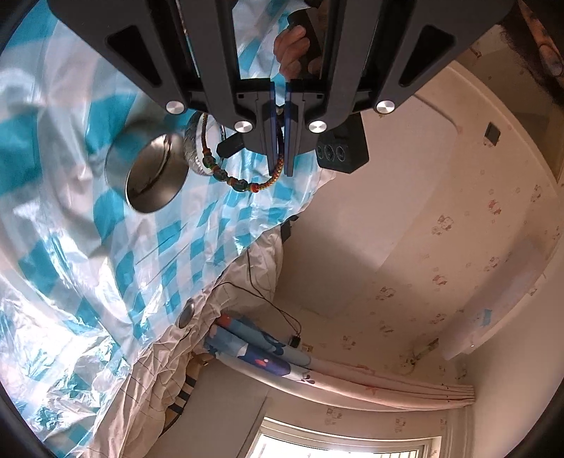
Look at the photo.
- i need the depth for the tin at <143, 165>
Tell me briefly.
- 22.0 centimetres, roughly.
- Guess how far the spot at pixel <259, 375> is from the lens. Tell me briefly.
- Roughly 75.4 centimetres.
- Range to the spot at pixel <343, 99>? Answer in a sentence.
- The camera is 6.2 centimetres from the spot at pixel <343, 99>.
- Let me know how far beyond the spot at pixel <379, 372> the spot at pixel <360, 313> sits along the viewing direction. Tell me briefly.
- Around 35.8 centimetres, I think.
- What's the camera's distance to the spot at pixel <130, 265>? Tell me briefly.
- Somewhere near 26.6 centimetres.
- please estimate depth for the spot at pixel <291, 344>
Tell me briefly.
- Looks like 104.9 centimetres.
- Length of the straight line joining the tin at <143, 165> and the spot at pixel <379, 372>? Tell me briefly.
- roughly 129.2 centimetres
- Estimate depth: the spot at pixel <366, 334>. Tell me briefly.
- Roughly 127.3 centimetres from the viewpoint.
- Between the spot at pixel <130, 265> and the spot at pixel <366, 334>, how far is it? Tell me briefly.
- Somewhere around 148.1 centimetres.
